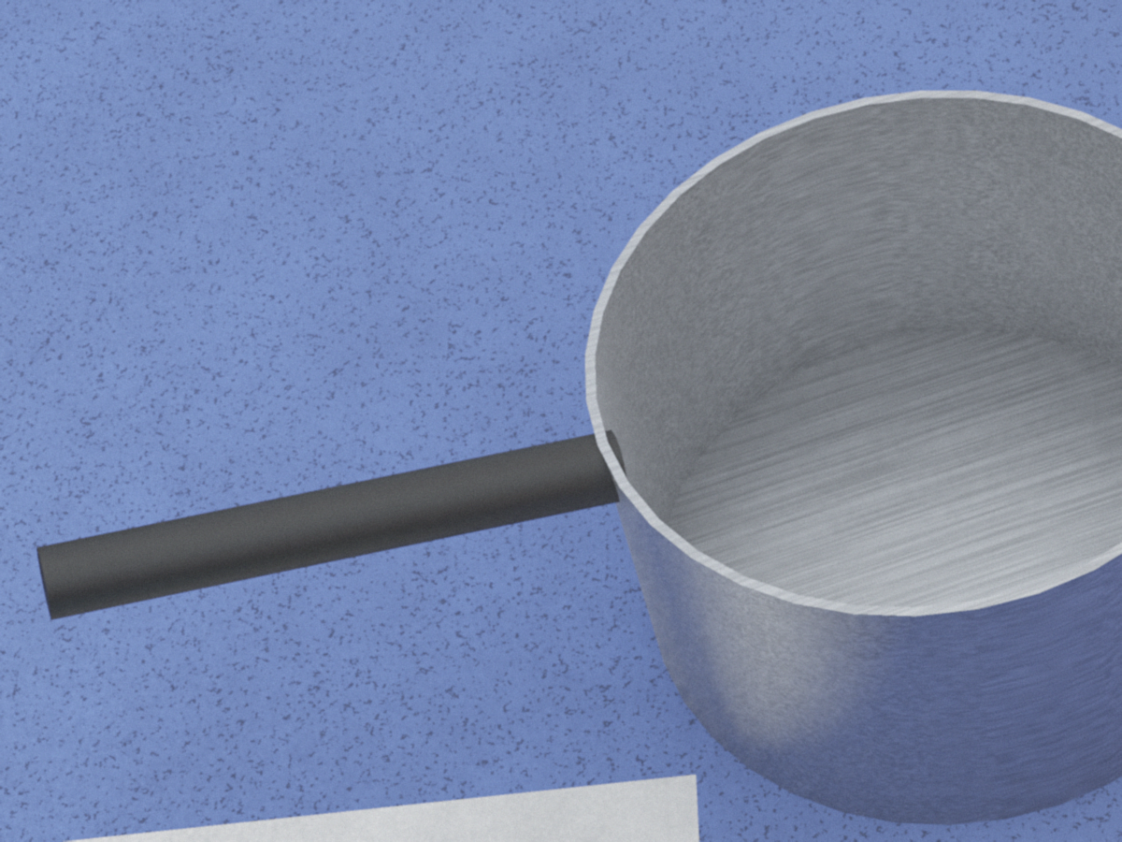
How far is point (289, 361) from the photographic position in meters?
1.27

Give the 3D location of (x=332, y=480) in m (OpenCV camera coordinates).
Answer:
(-0.077, 0.020, 1.230)

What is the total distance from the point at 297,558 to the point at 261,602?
15.1 centimetres

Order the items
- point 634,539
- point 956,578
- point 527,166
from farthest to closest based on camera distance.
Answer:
point 527,166
point 956,578
point 634,539

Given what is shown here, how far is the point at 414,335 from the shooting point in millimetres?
1264

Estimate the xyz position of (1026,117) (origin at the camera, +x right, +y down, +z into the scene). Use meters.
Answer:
(0.145, -0.094, 1.132)

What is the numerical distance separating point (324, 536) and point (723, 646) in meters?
0.12

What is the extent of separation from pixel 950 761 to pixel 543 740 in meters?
0.14

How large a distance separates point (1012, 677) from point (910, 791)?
6.7 centimetres

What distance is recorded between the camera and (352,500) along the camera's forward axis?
105.8 centimetres

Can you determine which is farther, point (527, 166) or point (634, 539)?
point (527, 166)

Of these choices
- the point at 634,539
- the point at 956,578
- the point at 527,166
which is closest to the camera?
the point at 634,539

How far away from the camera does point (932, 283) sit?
1203mm

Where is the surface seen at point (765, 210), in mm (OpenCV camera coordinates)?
(65, -67, 1159)

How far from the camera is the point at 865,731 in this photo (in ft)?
3.51

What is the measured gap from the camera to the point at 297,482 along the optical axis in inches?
48.51

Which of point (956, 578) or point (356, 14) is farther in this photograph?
point (356, 14)

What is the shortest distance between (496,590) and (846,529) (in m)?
0.12

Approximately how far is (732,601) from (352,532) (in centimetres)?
11.2

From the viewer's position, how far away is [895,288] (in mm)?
1204

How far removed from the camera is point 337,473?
1.23m

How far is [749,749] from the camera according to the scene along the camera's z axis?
44.07 inches
